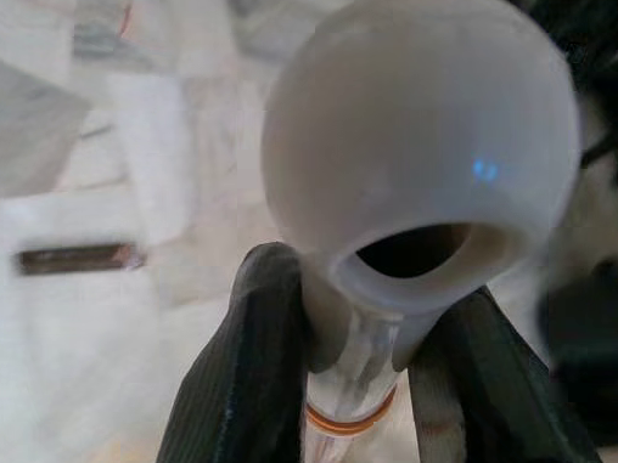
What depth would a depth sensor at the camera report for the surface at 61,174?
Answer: 866 mm
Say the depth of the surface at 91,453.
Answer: 719 mm
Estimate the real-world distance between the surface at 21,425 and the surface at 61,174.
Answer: 409 mm
